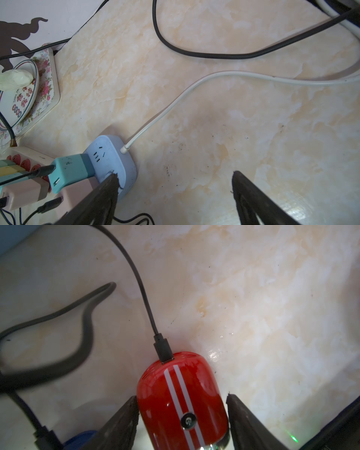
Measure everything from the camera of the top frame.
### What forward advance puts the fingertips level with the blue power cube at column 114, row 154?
8.7 centimetres

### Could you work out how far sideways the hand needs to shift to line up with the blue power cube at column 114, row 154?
Left by 9.9 centimetres

